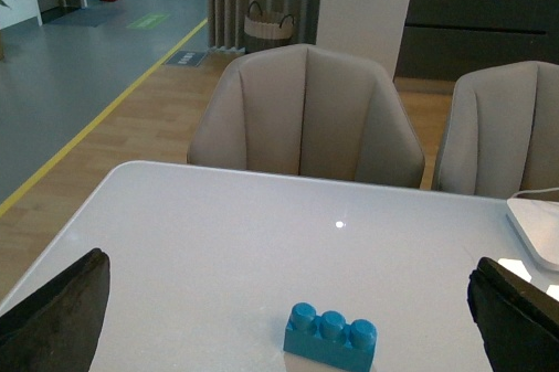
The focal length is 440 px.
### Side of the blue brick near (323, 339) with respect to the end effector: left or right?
Right

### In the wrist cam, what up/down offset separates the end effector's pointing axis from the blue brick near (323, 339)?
30.4cm down

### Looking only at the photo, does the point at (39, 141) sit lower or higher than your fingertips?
Higher

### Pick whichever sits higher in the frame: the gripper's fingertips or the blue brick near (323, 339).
The gripper's fingertips

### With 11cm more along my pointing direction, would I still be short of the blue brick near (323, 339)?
Yes

